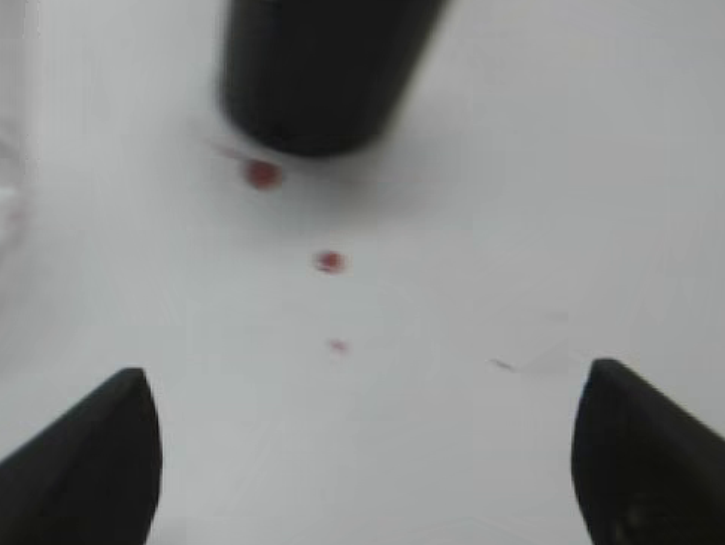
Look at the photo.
Depth order question: does the surface at (718, 162) come after the surface at (240, 341) going away from the camera?

yes

Estimate the camera's range to the surface at (724, 191). I need it in m. No need to be exact. Reply in plain English.

Estimated at 0.22 meters.

Depth-wise, which is further back, the surface at (306, 480) or the surface at (148, 230)? Reply in plain English.

The surface at (148, 230), I'd say.

Estimate depth: the surface at (233, 317). I need it in m. No need to be exact. Reply in plain English.

I'd estimate 0.17 meters.

